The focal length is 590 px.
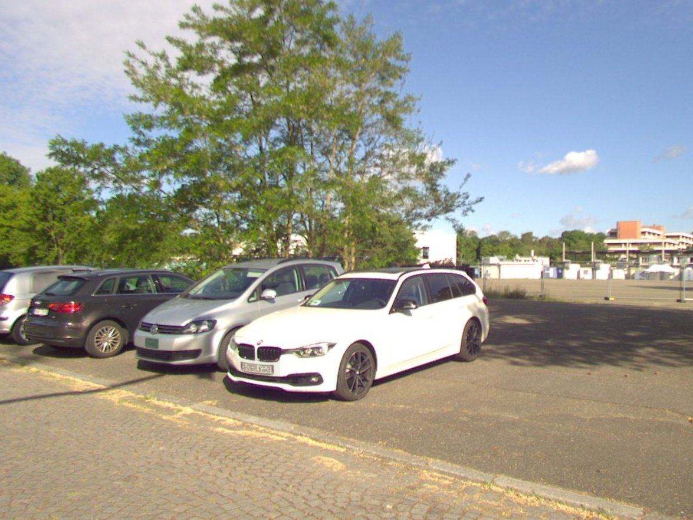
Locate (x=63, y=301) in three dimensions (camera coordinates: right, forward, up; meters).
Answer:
(-4.50, 9.85, -0.66)

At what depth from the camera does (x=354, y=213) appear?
18.0 meters

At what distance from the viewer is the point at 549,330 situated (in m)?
12.0

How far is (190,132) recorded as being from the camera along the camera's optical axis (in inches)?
598

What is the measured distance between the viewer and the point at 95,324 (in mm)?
10153

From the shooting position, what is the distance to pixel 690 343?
32.9 ft

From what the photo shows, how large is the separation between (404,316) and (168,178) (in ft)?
34.6

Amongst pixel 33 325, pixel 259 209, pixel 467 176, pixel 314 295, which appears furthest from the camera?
pixel 467 176

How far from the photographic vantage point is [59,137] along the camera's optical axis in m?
16.1

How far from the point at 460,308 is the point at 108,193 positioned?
38.5ft

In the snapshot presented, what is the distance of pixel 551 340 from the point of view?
35.2ft

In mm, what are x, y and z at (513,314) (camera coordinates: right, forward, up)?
(4620, 15843, -1457)

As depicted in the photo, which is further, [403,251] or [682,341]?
[403,251]

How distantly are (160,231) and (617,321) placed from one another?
11.6 meters

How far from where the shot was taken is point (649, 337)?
35.5 ft

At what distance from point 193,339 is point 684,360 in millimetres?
7141

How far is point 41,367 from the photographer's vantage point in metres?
9.64

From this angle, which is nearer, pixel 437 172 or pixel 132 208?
pixel 132 208

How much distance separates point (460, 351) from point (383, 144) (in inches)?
516

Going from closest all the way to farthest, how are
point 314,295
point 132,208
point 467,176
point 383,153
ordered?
point 314,295, point 132,208, point 383,153, point 467,176

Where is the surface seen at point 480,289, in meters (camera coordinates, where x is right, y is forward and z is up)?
(2.22, 9.51, -0.47)

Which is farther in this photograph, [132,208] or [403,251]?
[403,251]

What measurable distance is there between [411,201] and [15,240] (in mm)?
56325
